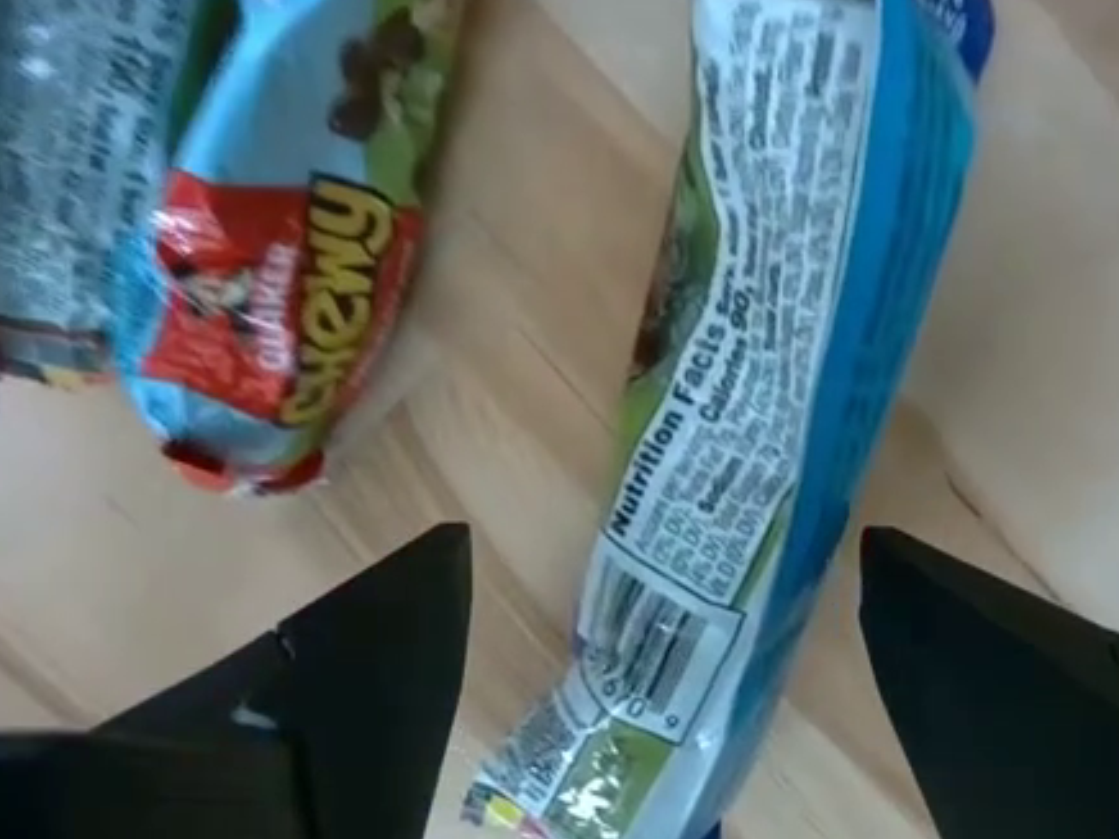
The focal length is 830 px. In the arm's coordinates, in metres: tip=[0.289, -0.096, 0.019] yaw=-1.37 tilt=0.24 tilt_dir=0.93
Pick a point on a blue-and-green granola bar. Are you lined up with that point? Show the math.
Blue-and-green granola bar: pixel (750, 434)
Spot straight below the gripper: (666, 560)
Offset right in the picture ≈ 0.010 m
Offset up in the picture ≈ 0.019 m
Picture right, in the arm's axes = (cos(yaw), sin(yaw)) = (cos(-1.37), sin(-1.37)) = (0.199, -0.980)
Picture up, in the arm's axes = (-sin(yaw), cos(yaw)) = (0.980, 0.199)
Move = offset right * picture right + offset up * picture up = 0.010 * (0.199, -0.980) + 0.019 * (0.980, 0.199) = (0.021, -0.006) m
Target = tip + move = (0.289, -0.096) + (0.021, -0.006) = (0.310, -0.102) m
Distance to move = sqrt(0.021^2 + (-0.006)^2) = 0.022 m
Lined up (within 0.02 m)? 0.022 >= 0.02, so no
